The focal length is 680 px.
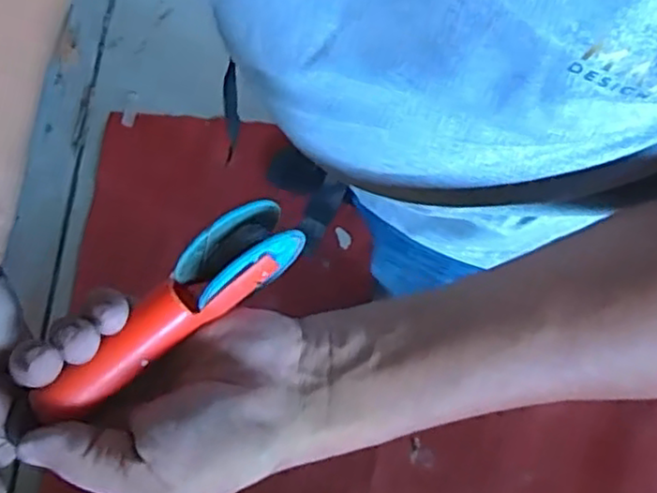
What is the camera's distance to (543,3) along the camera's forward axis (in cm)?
19.2

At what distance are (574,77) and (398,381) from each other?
143 mm

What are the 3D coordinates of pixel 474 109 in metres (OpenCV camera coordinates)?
(0.054, -0.051, 0.255)

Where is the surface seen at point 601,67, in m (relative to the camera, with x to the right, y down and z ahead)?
(0.079, -0.052, 0.201)

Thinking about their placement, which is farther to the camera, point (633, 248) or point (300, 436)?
point (633, 248)

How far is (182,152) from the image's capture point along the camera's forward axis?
1.383m

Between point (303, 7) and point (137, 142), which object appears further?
point (137, 142)

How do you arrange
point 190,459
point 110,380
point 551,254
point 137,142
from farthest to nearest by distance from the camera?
point 137,142 > point 551,254 > point 110,380 > point 190,459

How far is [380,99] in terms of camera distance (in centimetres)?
29.1

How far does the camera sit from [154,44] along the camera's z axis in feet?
4.512

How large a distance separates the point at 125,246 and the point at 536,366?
1.143 meters

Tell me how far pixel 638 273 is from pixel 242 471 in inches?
7.33

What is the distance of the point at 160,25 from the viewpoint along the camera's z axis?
137.9 centimetres

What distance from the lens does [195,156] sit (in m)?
1.387

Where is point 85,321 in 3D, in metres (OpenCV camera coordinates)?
(-0.103, 0.032, 0.283)

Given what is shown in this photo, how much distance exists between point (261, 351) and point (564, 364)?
130 millimetres

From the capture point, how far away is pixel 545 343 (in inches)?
11.55

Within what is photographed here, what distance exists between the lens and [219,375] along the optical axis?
28.3 cm

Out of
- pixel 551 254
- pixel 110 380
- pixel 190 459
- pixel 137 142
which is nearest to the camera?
pixel 190 459

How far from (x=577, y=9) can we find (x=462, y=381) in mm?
159

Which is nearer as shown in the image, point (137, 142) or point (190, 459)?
point (190, 459)

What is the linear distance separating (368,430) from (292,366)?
42 millimetres

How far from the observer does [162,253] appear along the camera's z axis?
134.9 cm
